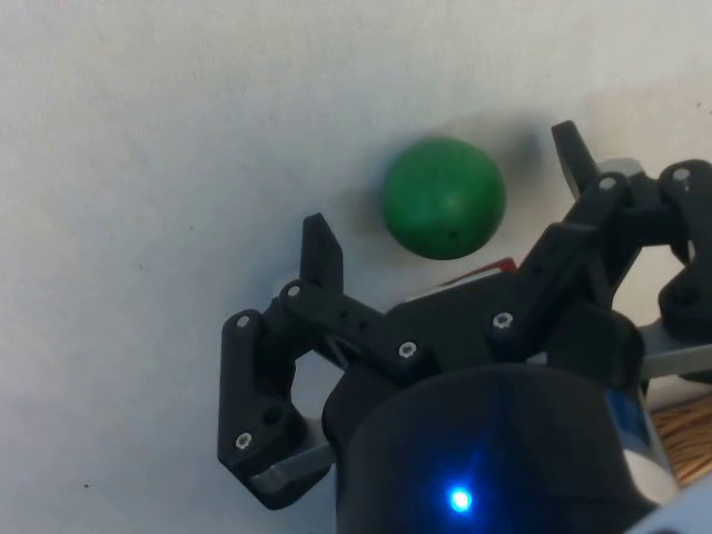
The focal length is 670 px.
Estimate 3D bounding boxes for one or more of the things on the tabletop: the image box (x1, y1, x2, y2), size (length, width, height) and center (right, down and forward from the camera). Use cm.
1. green ball: [382, 139, 506, 259]; [4.0, 3.4, 4.4]; [3.0, -2.9, 24.0] cm

